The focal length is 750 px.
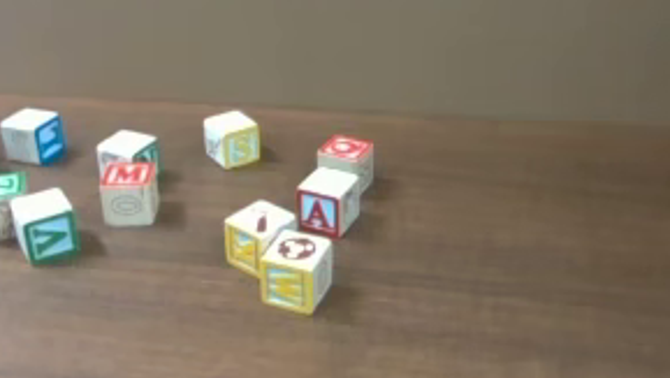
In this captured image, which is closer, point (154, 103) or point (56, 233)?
point (56, 233)

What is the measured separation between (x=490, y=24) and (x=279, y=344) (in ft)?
1.081

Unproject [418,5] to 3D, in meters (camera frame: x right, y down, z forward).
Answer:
(0.067, -0.146, 0.590)

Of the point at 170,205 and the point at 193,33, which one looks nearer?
the point at 170,205

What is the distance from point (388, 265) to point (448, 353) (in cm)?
7.8

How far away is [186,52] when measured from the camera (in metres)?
0.635

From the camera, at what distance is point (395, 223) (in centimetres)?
48.5

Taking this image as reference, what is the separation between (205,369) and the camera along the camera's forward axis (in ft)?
1.215

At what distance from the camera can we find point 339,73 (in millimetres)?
628

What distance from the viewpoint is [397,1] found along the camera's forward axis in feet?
1.937

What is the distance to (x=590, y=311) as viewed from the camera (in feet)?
1.338

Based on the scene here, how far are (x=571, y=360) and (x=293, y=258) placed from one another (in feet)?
0.487

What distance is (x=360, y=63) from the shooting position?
62.2cm

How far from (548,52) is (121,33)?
356mm

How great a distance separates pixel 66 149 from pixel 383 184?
24.5 centimetres

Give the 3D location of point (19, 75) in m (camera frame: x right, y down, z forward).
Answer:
(-0.281, -0.102, 0.667)

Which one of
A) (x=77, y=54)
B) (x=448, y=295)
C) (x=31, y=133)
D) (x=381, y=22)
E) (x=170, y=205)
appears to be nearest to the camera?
(x=448, y=295)

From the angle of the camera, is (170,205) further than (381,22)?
No

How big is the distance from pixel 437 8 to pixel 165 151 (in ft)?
0.788

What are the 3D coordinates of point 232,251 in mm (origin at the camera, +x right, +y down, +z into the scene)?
(-58, 35, 439)

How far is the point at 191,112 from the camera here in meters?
0.637

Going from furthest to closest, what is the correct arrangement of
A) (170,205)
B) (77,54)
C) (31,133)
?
1. (77,54)
2. (31,133)
3. (170,205)

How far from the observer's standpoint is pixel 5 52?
25.87 inches
